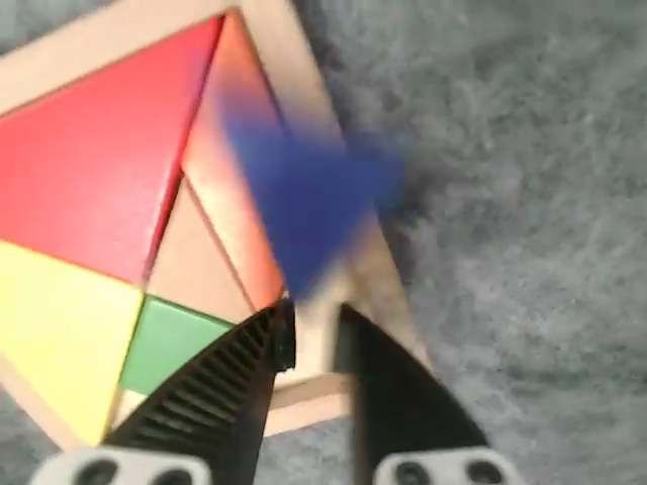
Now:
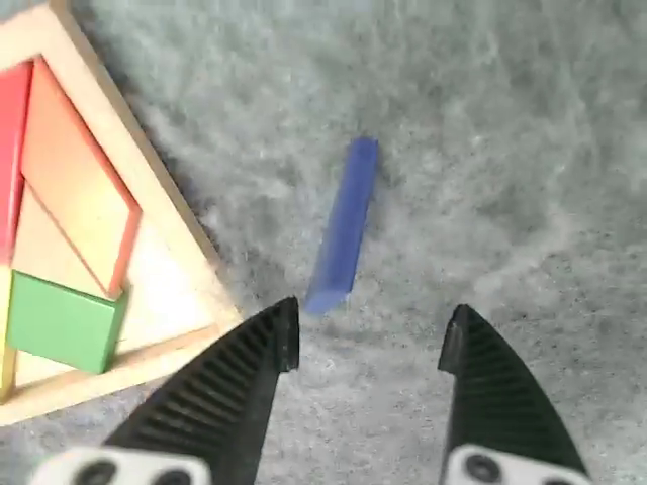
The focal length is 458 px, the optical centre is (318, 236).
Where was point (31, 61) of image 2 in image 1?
[223, 15]
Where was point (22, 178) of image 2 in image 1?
[180, 173]
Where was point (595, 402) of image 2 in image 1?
out of view
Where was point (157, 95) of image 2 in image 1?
[364, 69]
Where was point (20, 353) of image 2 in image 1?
[126, 392]
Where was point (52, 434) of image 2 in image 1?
hidden
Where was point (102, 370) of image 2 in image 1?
hidden
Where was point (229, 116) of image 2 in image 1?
[454, 99]
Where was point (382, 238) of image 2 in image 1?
[611, 259]
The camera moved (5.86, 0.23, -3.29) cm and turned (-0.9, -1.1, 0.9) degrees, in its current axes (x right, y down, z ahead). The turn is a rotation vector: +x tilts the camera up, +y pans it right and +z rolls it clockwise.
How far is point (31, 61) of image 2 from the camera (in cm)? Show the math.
Match in image 1: (223, 15)
Lens distortion: small
Corrected for the turn = (223, 15) rotated by (0.9, 1.1, -0.9) degrees = (228, 8)
Shift in x = 228 - 31 = 197 px
Pixels from centre = 228 - 318 = -90 px
Depth = (focal length * move right - pixels from centre * move ahead) / shift = (458 * 5.86 - (-90) * (-3.29)) / 197 = (2683.88 - 296.1) / 197 = 2387.78 / 197 = 12.1 cm
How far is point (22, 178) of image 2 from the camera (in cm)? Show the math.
Match in image 1: (180, 173)
Lens distortion: small
Corrected for the turn = (180, 173) rotated by (0.9, 1.1, -0.9) degrees = (188, 168)
Shift in x = 188 - 22 = 166 px
Pixels from centre = 188 - 318 = -130 px
Depth = (focal length * move right - pixels from centre * move ahead) / shift = (458 * 5.86 - (-130) * (-3.29)) / 166 = (2683.88 - 427.7) / 166 = 2256.18 / 166 = 13.6 cm
